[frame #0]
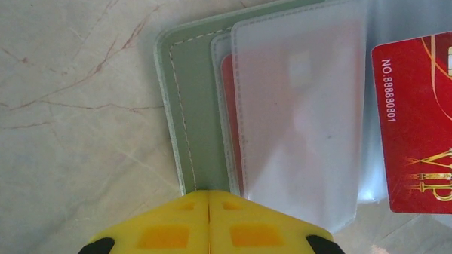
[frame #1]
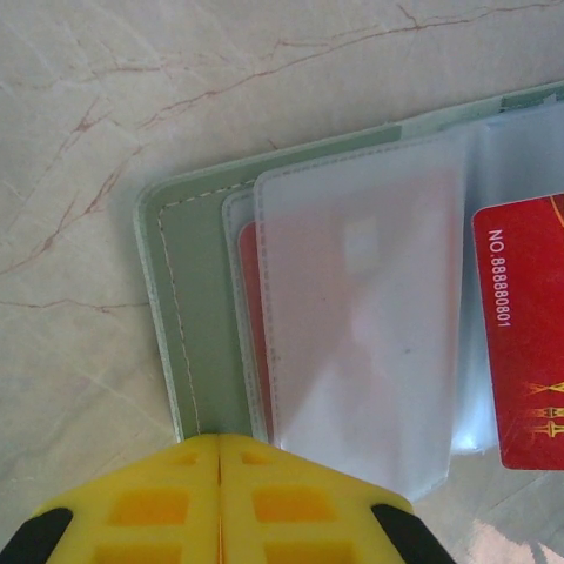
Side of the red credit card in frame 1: right.
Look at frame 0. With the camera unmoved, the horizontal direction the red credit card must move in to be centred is left.
